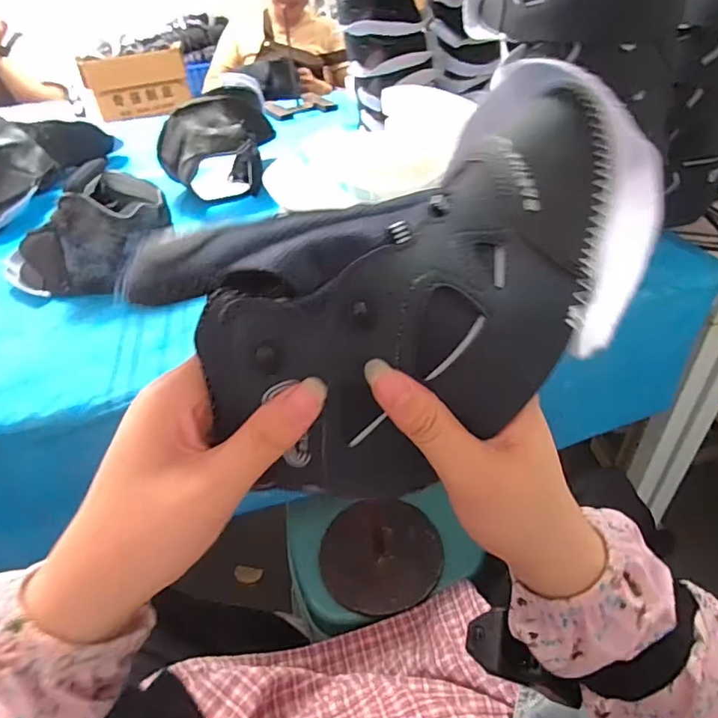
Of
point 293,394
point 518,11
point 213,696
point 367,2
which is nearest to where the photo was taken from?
point 293,394

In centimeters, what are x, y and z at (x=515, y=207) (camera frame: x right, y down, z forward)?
(7.0, -6.7, 22.2)

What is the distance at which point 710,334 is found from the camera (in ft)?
2.394

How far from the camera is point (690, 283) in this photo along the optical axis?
2.092ft

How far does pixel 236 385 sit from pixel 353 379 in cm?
4.7

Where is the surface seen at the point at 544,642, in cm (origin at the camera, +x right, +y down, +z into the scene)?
(8.7, 13.2, 23.9)

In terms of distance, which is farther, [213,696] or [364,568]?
[364,568]

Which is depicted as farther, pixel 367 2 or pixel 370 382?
pixel 367 2

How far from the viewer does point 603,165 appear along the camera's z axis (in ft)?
0.727

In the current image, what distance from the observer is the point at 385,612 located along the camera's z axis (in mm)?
657

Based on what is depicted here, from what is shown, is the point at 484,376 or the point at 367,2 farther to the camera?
the point at 367,2

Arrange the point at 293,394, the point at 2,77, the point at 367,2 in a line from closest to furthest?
the point at 293,394
the point at 367,2
the point at 2,77

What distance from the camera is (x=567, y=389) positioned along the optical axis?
0.673m

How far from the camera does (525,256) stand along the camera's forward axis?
0.711ft

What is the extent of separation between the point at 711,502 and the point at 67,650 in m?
1.396

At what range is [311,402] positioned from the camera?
19.9 cm

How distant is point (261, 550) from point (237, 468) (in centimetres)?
107.8

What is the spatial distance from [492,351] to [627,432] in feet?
3.792

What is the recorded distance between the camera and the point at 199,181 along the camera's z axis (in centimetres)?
94.9

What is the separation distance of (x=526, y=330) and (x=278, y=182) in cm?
65.1

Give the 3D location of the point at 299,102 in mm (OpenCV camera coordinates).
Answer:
(-160, -693, 1365)

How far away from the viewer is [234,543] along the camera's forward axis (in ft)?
3.852

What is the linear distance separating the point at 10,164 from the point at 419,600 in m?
0.997
